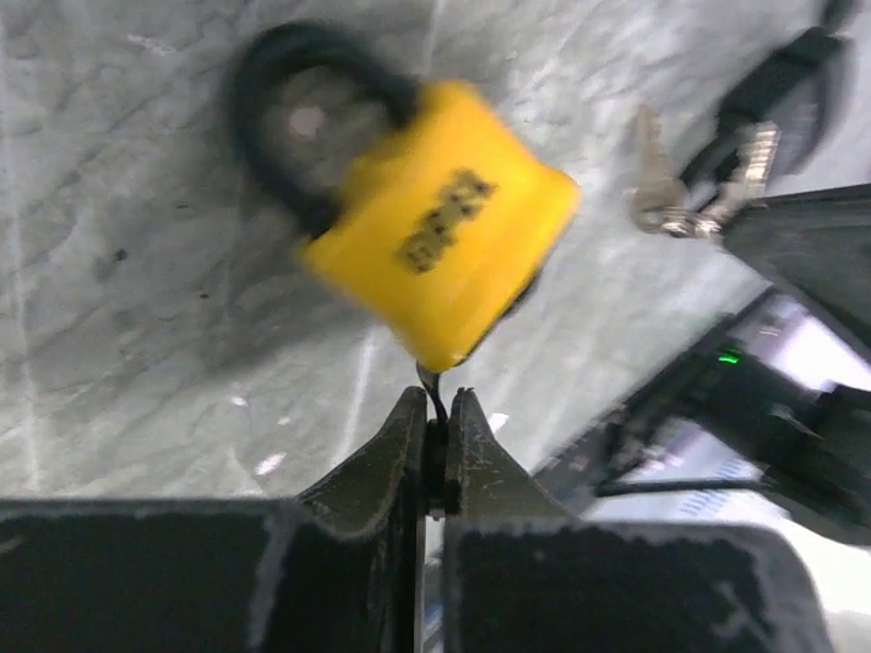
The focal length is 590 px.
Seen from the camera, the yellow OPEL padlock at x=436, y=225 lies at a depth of 11 cm.
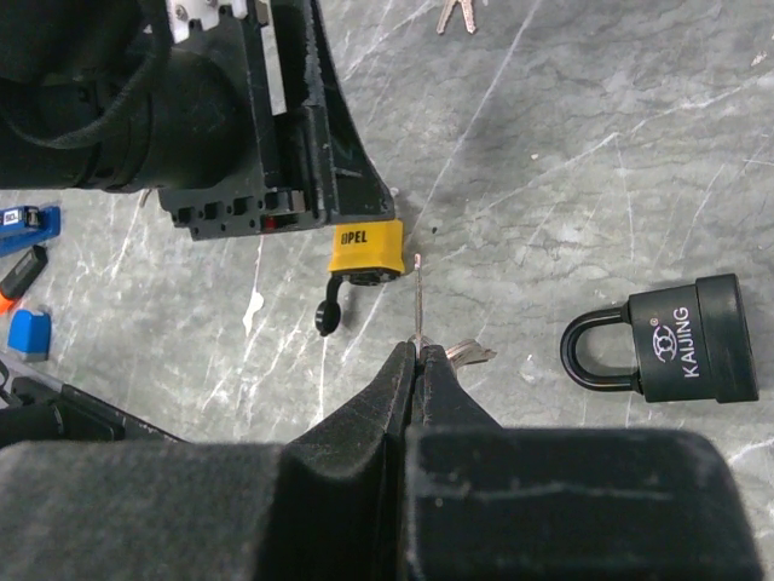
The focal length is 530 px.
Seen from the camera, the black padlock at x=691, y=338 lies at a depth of 24 cm.
